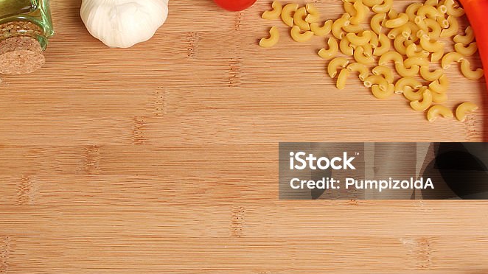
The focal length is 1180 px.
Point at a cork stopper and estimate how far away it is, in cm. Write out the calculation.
Location: (16, 48)
Edge pixels: (9, 23), (23, 73)
Size in pixels = sqrt((23 - 9)^2 + (73 - 23)^2) = 52 px
Real size: about 2.9 cm
Depth = focal length * real size / size in pixels = 1180 * 2.9 / 52 = 65.8 cm
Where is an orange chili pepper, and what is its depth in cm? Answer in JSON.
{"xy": [485, 38], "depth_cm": 65.2}
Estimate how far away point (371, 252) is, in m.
0.630
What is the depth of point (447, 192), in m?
0.636
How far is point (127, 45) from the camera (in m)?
0.677
